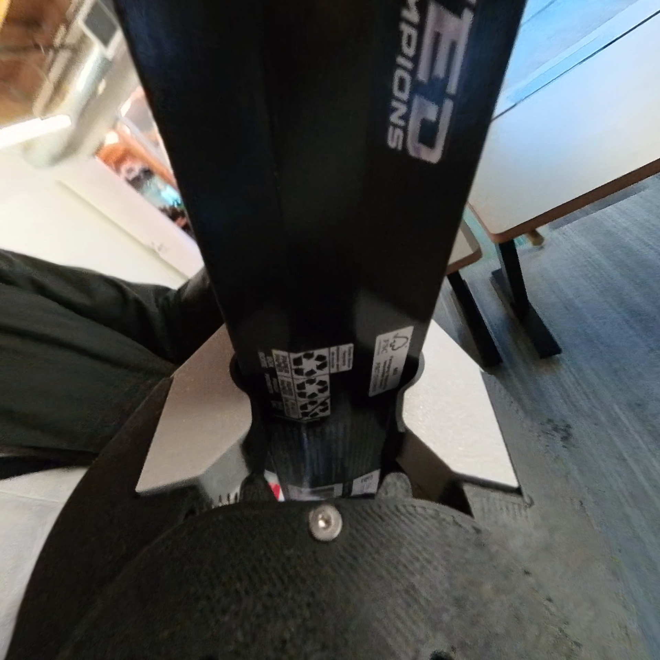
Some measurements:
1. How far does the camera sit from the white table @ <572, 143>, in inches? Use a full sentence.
Relative to the camera, the white table @ <572, 143> sits at a depth of 26 in.
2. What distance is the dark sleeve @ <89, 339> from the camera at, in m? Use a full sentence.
The dark sleeve @ <89, 339> appears at a camera distance of 0.28 m.
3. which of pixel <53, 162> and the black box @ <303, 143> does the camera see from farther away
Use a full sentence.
Comparing pixel <53, 162> with the black box @ <303, 143>, the object at greater depth is pixel <53, 162>.
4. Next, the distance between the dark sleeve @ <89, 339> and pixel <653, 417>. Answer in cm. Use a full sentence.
Measured point to point, the dark sleeve @ <89, 339> and pixel <653, 417> are 139 cm apart.
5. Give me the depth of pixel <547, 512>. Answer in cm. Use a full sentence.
Seen from the camera, pixel <547, 512> lies at a depth of 6 cm.
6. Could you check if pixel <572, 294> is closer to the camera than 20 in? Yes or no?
no
